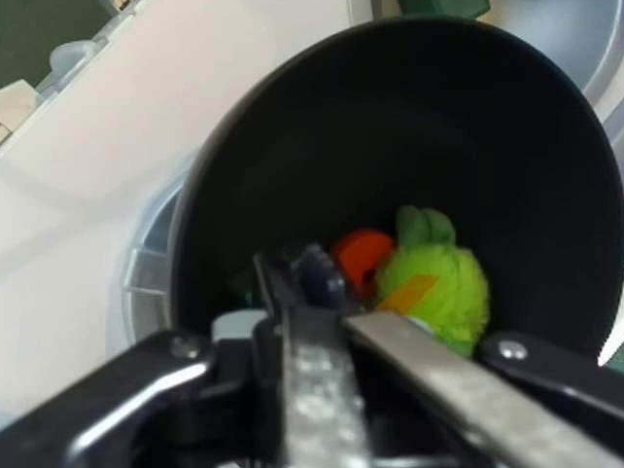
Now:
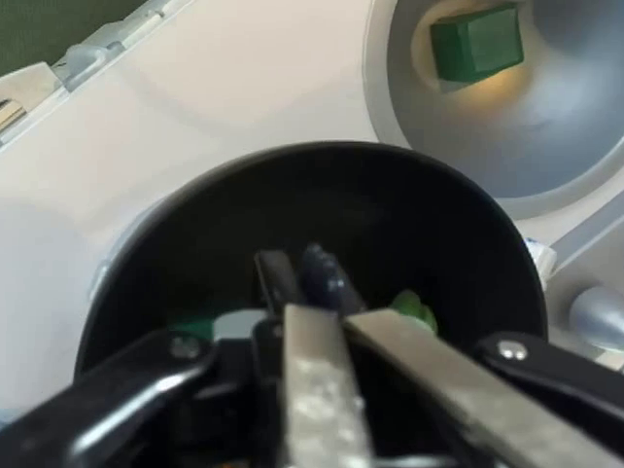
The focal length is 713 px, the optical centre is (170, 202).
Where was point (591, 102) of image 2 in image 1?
[561, 37]
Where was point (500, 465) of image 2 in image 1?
on the gripper
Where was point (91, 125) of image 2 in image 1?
[95, 111]
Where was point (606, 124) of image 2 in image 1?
[581, 54]
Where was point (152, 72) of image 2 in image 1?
[147, 50]
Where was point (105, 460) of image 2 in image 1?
on the gripper
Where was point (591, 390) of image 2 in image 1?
on the gripper
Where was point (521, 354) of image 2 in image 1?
on the gripper
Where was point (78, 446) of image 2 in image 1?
on the gripper
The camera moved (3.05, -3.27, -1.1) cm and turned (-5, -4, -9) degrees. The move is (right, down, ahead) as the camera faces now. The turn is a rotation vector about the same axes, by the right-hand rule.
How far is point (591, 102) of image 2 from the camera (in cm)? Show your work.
Match in image 1: (561, 37)
Lens distortion: small
Corrected for the turn = (561, 37) rotated by (5, 4, 9) degrees = (665, 34)
Parallax in x = 665 − 591 = 74 px
Pixels from centre = 665 − 170 = 495 px
Depth = (focal length × move right − pixels from centre × move ahead) / parallax = (713 × 3.05 − 495 × (-1.1)) / 74 = (2174.65 − (-544.5)) / 74 = 2719.15 / 74 = 36.7 cm
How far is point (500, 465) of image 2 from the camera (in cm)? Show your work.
Match in image 1: it moves with the camera, so can't triangulate
Depth by eye ≈ 8.8 cm
